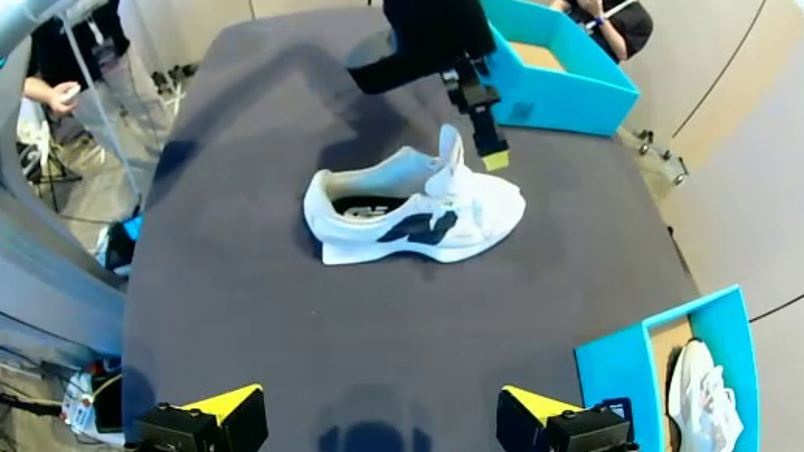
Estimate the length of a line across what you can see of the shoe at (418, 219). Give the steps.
Physical span ≈ 13.7 cm
Edges: (394, 155), (432, 257)
Span in pixels = sqrt((432 - 394)^2 + (257 - 155)^2) = 109 px
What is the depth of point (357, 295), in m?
0.408
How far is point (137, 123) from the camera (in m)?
1.113
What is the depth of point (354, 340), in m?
0.387
